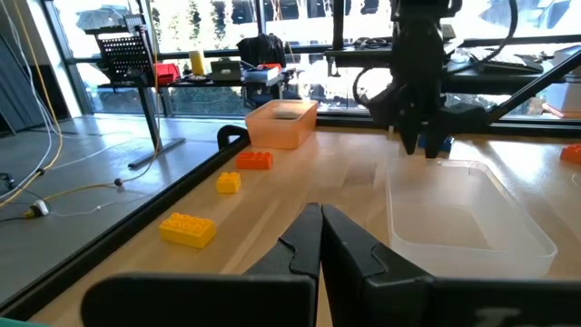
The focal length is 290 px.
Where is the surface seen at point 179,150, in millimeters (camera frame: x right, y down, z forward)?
(-1126, -165, 2913)

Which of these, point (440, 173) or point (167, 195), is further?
point (167, 195)

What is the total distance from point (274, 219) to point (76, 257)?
23.5cm

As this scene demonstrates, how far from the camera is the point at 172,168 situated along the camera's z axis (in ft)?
8.169

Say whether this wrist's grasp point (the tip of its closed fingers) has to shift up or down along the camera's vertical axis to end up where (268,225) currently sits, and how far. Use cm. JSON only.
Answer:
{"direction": "down", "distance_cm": 5.9}

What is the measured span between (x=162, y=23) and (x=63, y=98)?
63.31 inches

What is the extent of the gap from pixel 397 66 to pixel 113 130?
3649 mm

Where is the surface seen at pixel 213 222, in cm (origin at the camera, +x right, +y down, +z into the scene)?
(-10.2, 7.1, 37.8)

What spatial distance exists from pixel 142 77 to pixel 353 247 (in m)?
2.052

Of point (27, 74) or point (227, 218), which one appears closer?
point (227, 218)

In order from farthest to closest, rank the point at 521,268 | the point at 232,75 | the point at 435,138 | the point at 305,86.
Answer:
the point at 305,86 > the point at 232,75 > the point at 435,138 > the point at 521,268

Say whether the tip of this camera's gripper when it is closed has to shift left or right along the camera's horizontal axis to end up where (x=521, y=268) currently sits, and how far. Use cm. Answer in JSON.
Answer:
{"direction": "right", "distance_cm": 17.7}

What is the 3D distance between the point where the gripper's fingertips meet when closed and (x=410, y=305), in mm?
70

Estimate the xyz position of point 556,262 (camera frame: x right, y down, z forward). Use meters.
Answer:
(0.270, 0.098, 0.298)

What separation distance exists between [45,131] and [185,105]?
1.760 m

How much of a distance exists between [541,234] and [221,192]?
1.329ft

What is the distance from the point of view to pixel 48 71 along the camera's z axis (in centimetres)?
320.6

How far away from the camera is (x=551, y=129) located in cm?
64.2

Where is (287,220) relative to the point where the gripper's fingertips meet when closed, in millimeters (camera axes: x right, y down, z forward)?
(-18, 53, 291)

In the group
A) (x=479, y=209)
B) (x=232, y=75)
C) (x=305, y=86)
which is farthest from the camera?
(x=305, y=86)

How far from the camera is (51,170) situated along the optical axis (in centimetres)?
270.0

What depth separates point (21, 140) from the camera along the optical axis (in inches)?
124.91

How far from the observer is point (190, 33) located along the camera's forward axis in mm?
2794

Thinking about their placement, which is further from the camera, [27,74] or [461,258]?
[27,74]

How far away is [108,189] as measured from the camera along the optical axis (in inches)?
91.28

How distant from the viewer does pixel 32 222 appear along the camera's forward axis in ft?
6.419

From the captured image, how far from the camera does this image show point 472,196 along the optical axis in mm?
396
